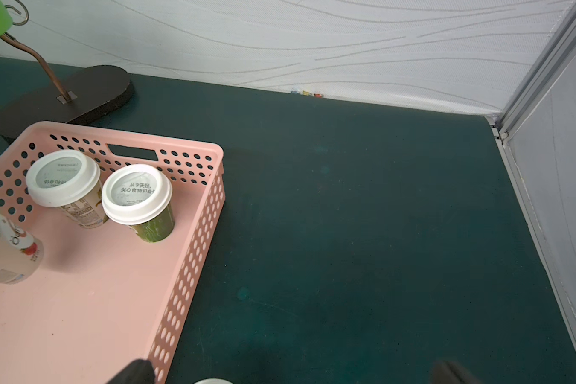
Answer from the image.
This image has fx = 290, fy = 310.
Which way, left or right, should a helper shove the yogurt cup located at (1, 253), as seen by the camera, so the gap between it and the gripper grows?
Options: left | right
left
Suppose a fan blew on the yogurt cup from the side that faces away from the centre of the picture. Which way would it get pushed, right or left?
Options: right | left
right
